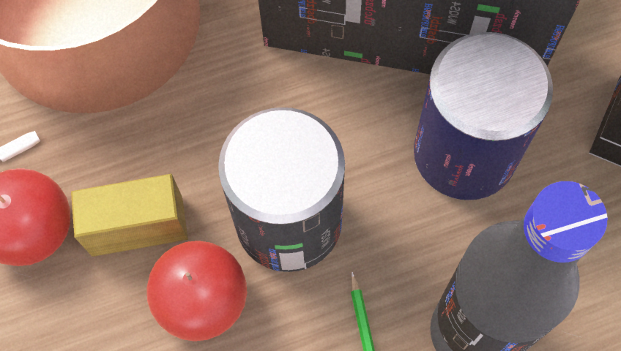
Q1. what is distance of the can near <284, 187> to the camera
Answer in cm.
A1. 47.4

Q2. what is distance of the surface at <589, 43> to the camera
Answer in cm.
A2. 63.3

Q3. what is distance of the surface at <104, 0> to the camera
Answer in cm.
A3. 65.0

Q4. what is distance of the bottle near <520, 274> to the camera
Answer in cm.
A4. 37.8

